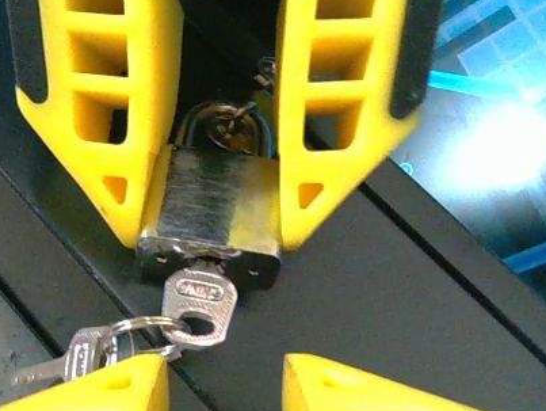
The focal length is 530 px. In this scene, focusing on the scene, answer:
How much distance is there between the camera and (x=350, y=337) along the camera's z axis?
132 mm

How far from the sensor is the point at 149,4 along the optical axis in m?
0.09

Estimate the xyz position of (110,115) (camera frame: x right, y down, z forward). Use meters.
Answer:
(-0.033, -0.018, 0.105)

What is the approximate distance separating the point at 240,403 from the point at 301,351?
1.9cm

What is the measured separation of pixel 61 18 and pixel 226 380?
83 millimetres

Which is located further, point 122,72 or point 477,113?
point 477,113

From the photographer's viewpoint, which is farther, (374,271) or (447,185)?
(447,185)

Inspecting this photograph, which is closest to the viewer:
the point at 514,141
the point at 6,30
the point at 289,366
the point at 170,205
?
the point at 289,366

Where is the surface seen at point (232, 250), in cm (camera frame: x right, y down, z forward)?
(-0.8, 0.9, 10.8)

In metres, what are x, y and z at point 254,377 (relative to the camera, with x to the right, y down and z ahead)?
(-0.005, 0.039, 0.121)

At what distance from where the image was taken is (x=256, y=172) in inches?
4.46

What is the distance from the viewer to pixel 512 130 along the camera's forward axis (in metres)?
0.56

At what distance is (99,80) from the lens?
0.308 ft

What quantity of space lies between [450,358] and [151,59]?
102 millimetres

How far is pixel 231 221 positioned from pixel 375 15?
0.05m

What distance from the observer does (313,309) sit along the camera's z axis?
5.19 inches

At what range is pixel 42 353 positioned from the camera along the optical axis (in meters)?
0.29

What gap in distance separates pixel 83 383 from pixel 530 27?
60.4 cm

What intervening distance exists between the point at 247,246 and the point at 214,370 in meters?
0.03

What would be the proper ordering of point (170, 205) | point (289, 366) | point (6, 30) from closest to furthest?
1. point (289, 366)
2. point (170, 205)
3. point (6, 30)

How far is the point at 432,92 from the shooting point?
24.03 inches

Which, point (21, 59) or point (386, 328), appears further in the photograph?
point (386, 328)

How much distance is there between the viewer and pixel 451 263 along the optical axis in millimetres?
146
